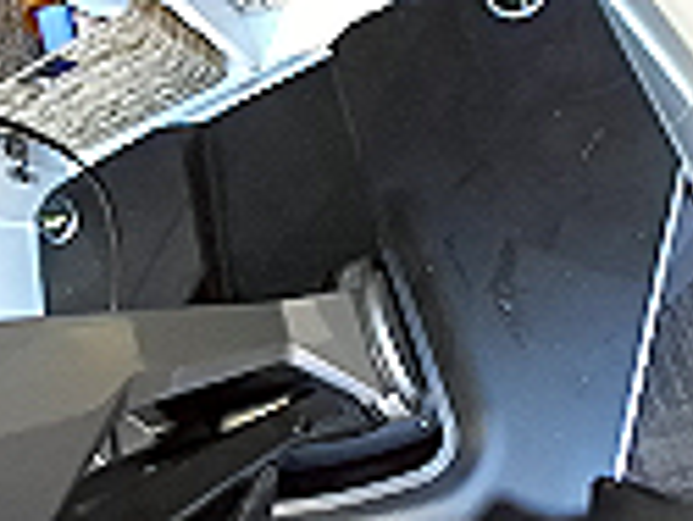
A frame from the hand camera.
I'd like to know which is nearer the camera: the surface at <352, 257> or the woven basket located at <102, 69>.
The surface at <352, 257>

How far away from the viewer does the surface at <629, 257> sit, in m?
0.360 meters

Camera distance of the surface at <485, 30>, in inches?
16.7 inches

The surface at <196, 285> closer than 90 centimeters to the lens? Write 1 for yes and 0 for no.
1

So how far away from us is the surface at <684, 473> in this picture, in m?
0.605 meters

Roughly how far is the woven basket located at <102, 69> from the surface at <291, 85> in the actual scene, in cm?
26.5 centimeters

